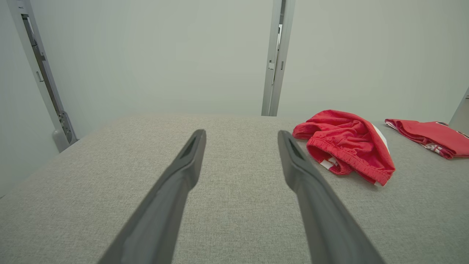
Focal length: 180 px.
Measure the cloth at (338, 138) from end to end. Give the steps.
True size: about 19.3 cm
Edge pixels: (310, 118), (391, 176)
Apparent size = sqrt((391 - 310)^2 + (176 - 118)^2) = 100 px
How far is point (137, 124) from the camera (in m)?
0.467
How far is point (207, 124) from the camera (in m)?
0.470
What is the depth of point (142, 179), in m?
0.290
